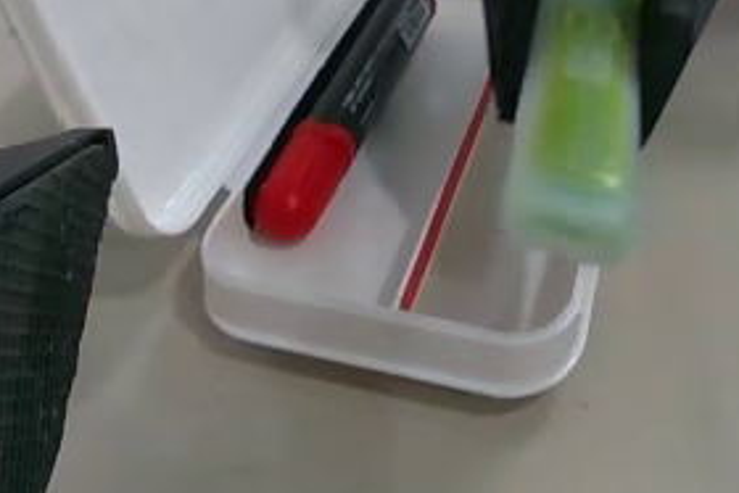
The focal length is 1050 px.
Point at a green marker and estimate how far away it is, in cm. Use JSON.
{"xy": [571, 196], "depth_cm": 18.0}
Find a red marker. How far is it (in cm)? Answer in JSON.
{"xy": [320, 154], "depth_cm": 25.6}
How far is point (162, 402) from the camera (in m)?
0.209
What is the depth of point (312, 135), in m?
0.260
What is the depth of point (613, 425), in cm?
20.3
